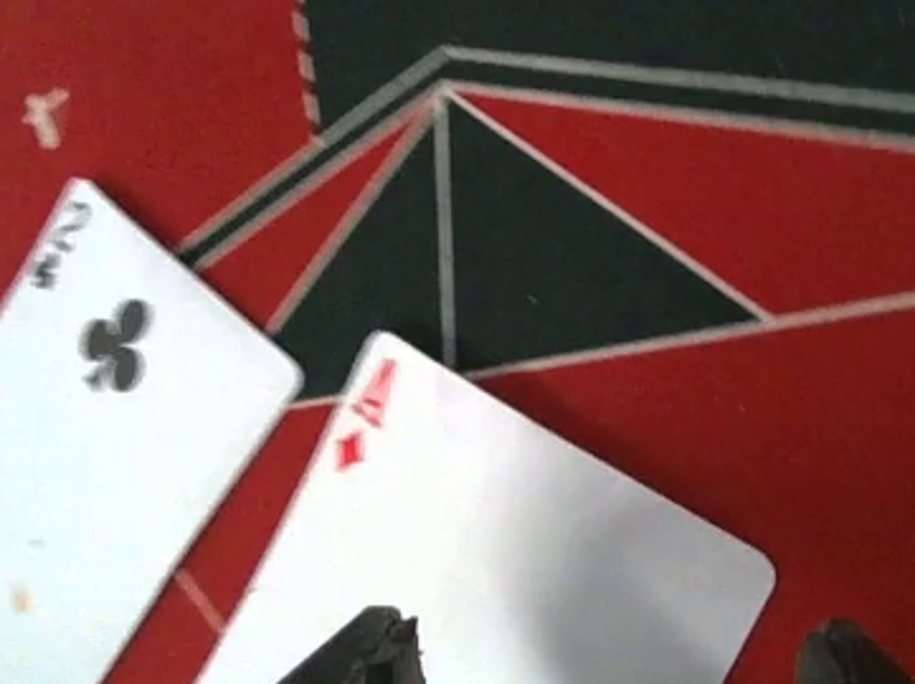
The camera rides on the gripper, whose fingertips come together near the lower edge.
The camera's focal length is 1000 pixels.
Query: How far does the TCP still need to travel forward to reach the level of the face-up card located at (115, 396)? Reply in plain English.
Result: The fingertips would draw even with the face-up card located at (115, 396) after a forward move of 5.8 cm.
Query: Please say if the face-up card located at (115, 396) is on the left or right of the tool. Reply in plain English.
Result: From the hand's current position, the face-up card located at (115, 396) is to the left.
